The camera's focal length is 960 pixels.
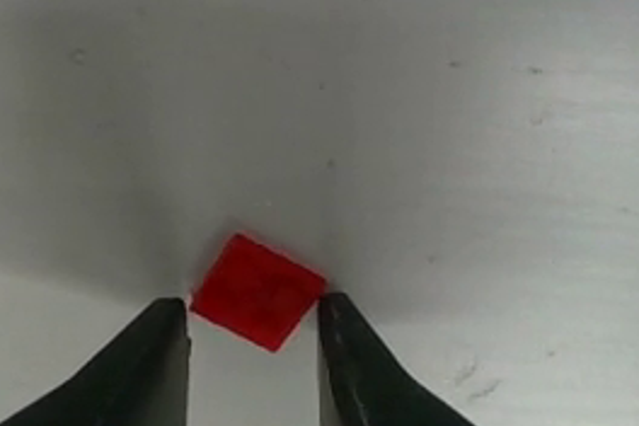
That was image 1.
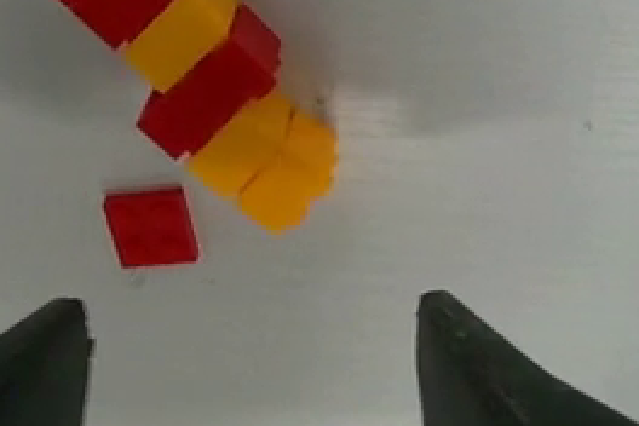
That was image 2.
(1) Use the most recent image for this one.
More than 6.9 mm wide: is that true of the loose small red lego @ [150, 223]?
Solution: Yep.
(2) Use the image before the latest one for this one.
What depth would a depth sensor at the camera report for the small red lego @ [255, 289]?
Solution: Approx. 149 mm.
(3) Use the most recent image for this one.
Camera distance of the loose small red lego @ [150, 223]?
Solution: Approx. 189 mm.
